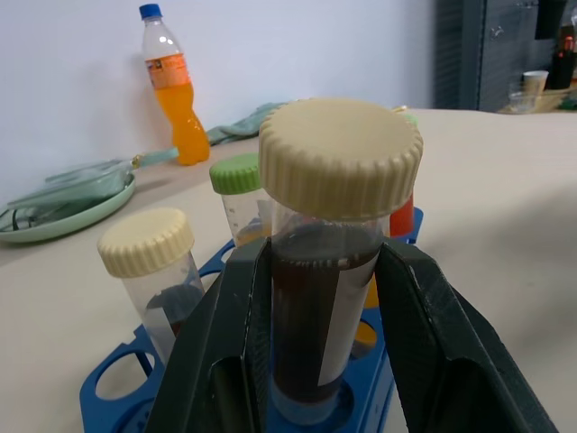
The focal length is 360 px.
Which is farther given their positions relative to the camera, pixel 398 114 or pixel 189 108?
pixel 189 108

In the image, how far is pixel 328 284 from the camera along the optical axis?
0.084m

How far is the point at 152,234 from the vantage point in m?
0.132

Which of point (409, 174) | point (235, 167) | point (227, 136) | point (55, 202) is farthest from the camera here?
point (227, 136)

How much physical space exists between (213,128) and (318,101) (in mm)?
717

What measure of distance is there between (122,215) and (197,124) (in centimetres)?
22.2

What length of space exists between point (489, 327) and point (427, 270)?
0.052 feet

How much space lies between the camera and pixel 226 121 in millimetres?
825

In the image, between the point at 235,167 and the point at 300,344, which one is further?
the point at 235,167

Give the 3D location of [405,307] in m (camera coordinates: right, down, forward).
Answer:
(0.024, 0.019, 0.073)

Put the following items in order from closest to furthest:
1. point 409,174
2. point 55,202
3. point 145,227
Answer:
point 409,174, point 145,227, point 55,202

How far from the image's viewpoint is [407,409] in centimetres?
7.2

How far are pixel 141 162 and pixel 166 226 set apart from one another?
42.2cm

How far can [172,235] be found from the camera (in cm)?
13.2

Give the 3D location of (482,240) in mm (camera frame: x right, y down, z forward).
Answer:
(160, 20, 293)

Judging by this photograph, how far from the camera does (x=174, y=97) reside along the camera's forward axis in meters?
0.595

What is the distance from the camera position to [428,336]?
0.203ft

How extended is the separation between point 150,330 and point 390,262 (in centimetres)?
11.1

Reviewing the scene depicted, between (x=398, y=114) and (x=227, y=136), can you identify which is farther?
(x=227, y=136)

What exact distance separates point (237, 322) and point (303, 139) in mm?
37

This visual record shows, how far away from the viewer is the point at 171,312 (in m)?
0.142

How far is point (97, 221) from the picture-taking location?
511 mm

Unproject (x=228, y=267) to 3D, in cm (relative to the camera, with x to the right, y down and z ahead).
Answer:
(-1.3, 1.1, 7.8)
